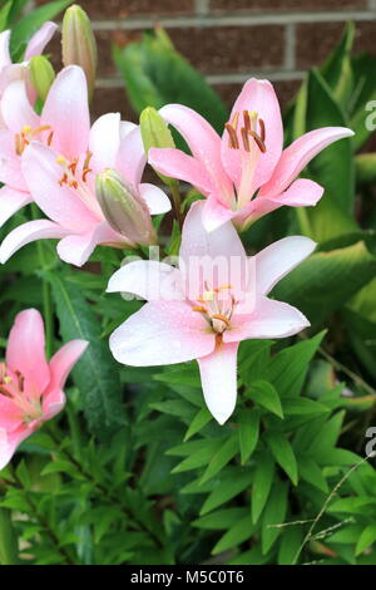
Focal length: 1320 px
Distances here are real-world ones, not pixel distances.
Tell me the distance between pixel (20, 426) and pixel (188, 271).
Answer: They're about 0.201 meters apart.
Which lies at a shorter distance from the camera: pixel (167, 79) or the lily petal @ (273, 132)?
Answer: The lily petal @ (273, 132), it seems.
I'd like to know the distance between the lily petal @ (273, 132) and the pink lily flower @ (208, 305).
Answer: Around 0.125 meters, point to point.
Quick one: the pink lily flower @ (208, 305) or the green leaf @ (93, 359), which is farther out from the camera?
Answer: I'd go with the green leaf.
how far between the green leaf @ (93, 359) and pixel (167, 79)
Answer: About 0.479 meters apart.
At what distance from the camera does pixel (188, 271) appear?
Answer: It's roughly 0.883 meters from the lens.
Distance of pixel (20, 426) from the lens?
Answer: Roughly 0.991 meters.
Tell me the distance from the viewpoint to pixel (63, 290).
Answer: Maybe 1.085 meters.
